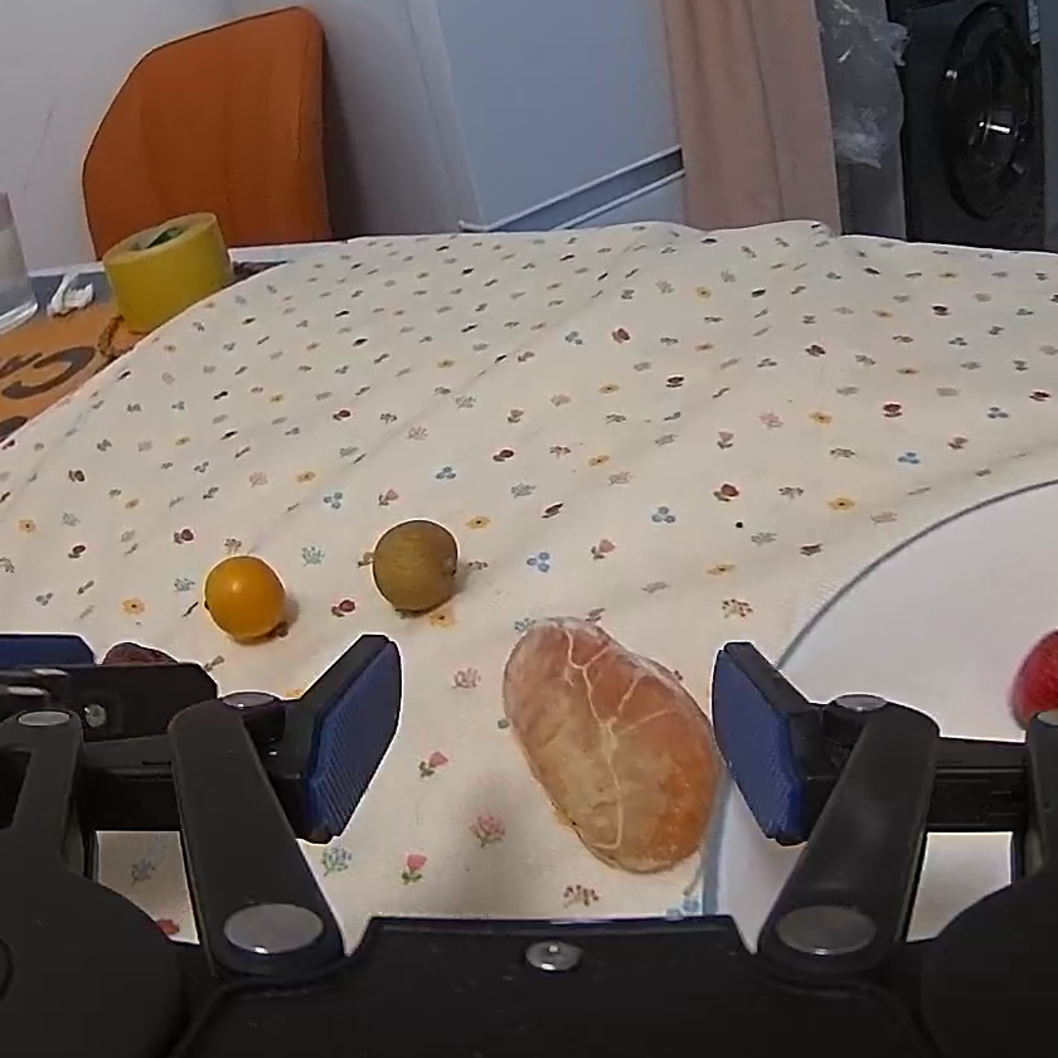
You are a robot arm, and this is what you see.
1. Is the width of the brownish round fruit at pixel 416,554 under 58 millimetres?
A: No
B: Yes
B: Yes
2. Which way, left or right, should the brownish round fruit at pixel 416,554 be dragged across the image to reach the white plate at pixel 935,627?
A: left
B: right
B: right
